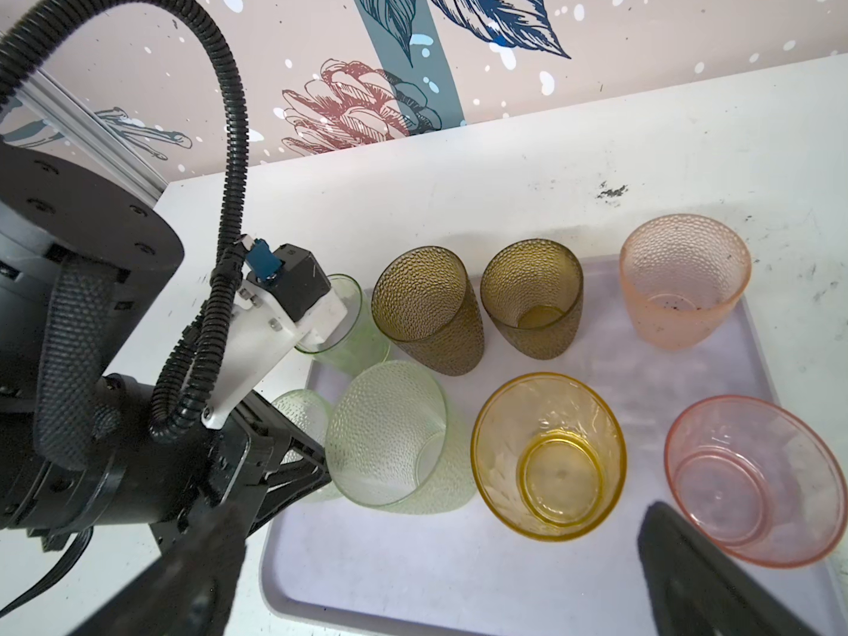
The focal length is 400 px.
### Find: distance between gripper tips and the amber tumbler seen at 426,314. Give it in m.
Around 0.273 meters, I'd say.

### How far does the hand have to reach forward to get level with the tray seen at 446,580? Give it in m.
It's 0.107 meters.

### Sideways move to line up with the tray seen at 446,580, please. Give it in m.
I'd say 0.005 meters to the right.

### Say whether I should move up or down, in my camera's view, to point at the tray seen at 446,580.
Move the hand down.

